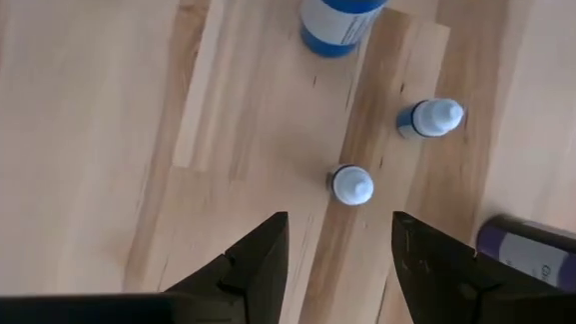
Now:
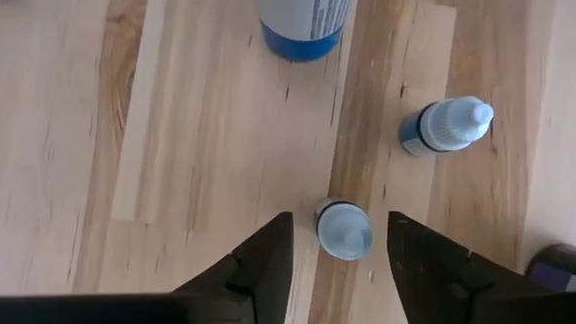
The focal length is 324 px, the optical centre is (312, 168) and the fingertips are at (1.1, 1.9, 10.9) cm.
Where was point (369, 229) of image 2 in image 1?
[371, 184]
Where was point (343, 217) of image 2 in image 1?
[354, 173]
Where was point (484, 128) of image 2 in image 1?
[457, 123]
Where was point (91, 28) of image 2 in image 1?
[165, 13]
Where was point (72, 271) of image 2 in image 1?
[140, 202]
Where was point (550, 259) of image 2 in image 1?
[497, 223]
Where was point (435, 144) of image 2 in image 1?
[422, 131]
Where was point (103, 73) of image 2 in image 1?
[172, 51]
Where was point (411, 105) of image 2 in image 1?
[408, 99]
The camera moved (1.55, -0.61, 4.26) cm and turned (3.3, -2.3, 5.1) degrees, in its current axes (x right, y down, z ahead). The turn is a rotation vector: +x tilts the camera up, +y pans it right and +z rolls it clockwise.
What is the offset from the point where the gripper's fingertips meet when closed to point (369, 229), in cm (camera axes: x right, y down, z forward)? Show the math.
Match in image 1: (371, 184)
Lens distortion: small
Without the rotation = (371, 184) rotated by (-3.3, 2.3, -5.1) degrees = (387, 197)
Parallax in y = 197 - 229 = -32 px
Pixels from centre = 197 - 168 = 29 px
Depth = (focal length · move down - pixels from centre · move ahead) / parallax = (324 · (-0.61) - 29 · 4.26) / (-32) = (-197.64 - 123.54) / (-32) = -321.18 / (-32) = 10.0 cm
Right of the camera = (x - centre x) · depth / focal length = (369 - 312) · 10.0 / 324 = 1.8 cm
Down from the camera = (y - centre y) · depth / focal length = (229 - 168) · 10.0 / 324 = 1.9 cm
Offset = (right, down, depth) - fingertips = (1.8, 1.9, 10.0) - (1.1, 1.9, 10.9) = (0.7, 0.0, -0.9) cm
Between the fingers? yes
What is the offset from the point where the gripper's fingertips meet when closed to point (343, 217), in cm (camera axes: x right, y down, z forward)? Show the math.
Match in image 1: (354, 173)
Lens distortion: small
Without the rotation = (354, 173) rotated by (-3.3, 2.3, -5.1) degrees = (369, 187)
Parallax in y = 187 - 217 = -30 px
Pixels from centre = 187 - 168 = 19 px
Depth = (focal length · move down - pixels from centre · move ahead) / parallax = (324 · (-0.61) - 19 · 4.26) / (-30) = (-197.64 - 80.94) / (-30) = -278.58 / (-30) = 9.3 cm
Right of the camera = (x - centre x) · depth / focal length = (343 - 312) · 9.3 / 324 = 0.9 cm
Down from the camera = (y - centre y) · depth / focal length = (217 - 168) · 9.3 / 324 = 1.4 cm
Offset = (right, down, depth) - fingertips = (0.9, 1.4, 9.3) - (1.1, 1.9, 10.9) = (-0.2, -0.5, -1.6) cm
Between the fingers? yes
